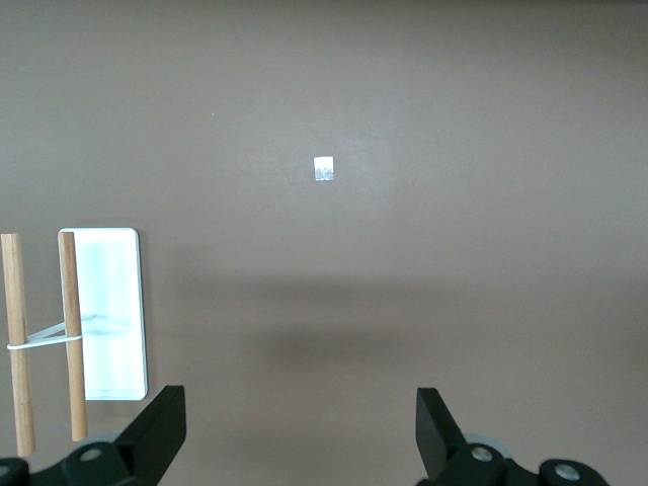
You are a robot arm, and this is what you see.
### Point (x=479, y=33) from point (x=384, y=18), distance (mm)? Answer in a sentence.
The estimated distance from point (x=384, y=18) to point (x=479, y=33) is 123 millimetres.

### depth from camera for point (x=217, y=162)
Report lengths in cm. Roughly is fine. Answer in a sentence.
Measured from the camera, point (x=217, y=162) is 52 centimetres away.

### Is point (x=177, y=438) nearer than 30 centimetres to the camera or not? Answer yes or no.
Yes.

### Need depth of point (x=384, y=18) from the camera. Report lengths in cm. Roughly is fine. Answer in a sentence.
From the viewpoint of this photo, point (x=384, y=18) is 50 centimetres away.

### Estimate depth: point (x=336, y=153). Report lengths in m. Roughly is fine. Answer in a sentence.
Point (x=336, y=153) sits 0.52 metres from the camera.

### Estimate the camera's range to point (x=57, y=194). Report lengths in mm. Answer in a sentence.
From where the picture was taken, point (x=57, y=194) is about 531 millimetres away.

